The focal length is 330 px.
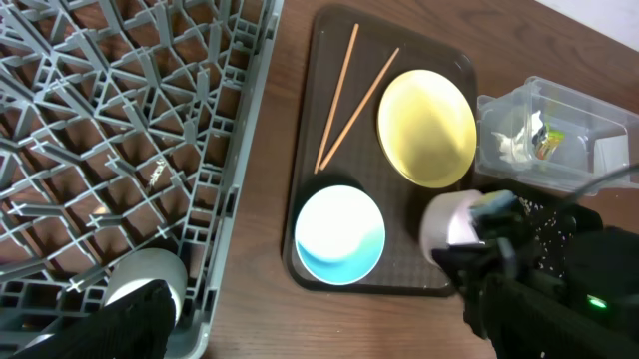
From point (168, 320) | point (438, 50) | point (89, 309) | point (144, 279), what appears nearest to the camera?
point (168, 320)

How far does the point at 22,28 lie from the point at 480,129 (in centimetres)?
62.6

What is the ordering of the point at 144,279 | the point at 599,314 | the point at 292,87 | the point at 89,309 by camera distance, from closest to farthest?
the point at 599,314
the point at 144,279
the point at 89,309
the point at 292,87

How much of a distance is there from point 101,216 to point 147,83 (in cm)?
15.7

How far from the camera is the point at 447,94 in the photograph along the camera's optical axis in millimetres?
532

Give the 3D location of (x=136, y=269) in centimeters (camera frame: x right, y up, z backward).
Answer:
(-17.5, -8.5, -30.3)

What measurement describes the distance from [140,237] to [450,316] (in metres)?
0.45

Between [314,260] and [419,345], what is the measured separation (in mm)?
218

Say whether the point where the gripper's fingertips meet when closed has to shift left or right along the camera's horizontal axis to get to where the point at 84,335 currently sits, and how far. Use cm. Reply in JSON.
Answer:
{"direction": "left", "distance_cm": 4.6}

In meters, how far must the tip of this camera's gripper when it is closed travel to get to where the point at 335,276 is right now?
0.33

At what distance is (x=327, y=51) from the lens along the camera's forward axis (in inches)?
18.69

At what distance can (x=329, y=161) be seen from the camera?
45.6 cm

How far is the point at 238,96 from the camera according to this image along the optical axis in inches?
16.38

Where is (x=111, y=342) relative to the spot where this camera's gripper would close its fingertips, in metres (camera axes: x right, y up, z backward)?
(-0.045, -0.001, 0.026)

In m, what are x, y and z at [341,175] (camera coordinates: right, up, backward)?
(0.028, 0.007, -0.461)

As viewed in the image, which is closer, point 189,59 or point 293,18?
point 189,59

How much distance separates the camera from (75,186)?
0.34 metres

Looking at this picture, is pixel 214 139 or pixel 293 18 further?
pixel 293 18

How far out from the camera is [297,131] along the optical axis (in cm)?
44.7

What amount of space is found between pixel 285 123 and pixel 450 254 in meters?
0.27

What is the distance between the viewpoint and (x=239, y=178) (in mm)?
315

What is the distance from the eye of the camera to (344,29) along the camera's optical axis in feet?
1.60

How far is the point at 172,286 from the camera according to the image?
30.0 centimetres

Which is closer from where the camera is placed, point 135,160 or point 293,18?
point 135,160

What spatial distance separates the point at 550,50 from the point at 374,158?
489 millimetres

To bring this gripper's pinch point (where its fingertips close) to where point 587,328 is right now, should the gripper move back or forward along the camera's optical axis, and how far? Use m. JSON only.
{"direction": "back", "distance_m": 0.035}

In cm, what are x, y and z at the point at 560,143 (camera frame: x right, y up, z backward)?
(47.0, 7.3, -63.2)
